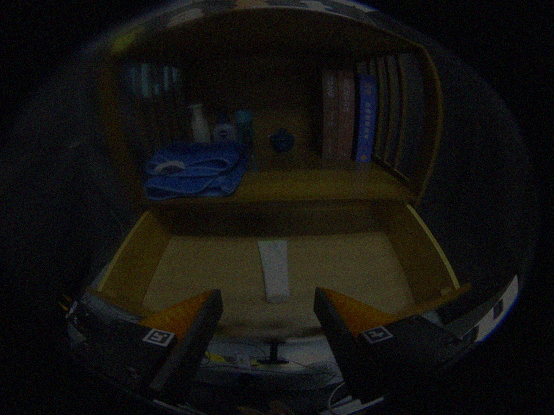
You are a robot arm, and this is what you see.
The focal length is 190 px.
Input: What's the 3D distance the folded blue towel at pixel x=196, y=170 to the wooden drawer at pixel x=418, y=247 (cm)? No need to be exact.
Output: 42
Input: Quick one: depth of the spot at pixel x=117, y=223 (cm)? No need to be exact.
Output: 108
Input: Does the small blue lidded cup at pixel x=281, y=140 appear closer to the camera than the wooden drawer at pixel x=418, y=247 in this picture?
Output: no
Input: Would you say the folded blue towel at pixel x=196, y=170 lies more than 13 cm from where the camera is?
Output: yes
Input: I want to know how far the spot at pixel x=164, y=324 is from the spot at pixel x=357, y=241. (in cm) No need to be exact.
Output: 37
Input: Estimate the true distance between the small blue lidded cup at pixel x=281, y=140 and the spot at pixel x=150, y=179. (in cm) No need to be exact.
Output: 33
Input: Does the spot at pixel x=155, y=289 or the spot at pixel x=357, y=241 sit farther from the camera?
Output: spot at pixel x=357, y=241
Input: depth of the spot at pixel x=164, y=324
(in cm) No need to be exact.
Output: 7
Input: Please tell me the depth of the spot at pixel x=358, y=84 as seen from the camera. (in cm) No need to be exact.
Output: 30
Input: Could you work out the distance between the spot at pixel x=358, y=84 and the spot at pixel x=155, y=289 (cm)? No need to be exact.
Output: 65
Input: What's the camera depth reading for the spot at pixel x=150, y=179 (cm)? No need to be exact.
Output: 29
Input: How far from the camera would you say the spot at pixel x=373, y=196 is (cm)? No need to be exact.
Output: 30
